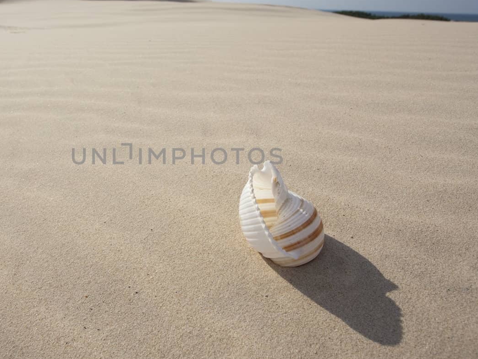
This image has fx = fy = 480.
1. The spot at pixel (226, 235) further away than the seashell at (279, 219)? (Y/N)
Y
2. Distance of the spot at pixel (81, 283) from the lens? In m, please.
Estimated at 0.367 meters.
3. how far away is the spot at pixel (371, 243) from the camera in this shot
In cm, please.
Around 38.2 centimeters.
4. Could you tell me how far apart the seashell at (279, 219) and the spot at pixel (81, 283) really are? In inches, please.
That's roughly 6.2 inches.
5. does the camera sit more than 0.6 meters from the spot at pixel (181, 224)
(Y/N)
N
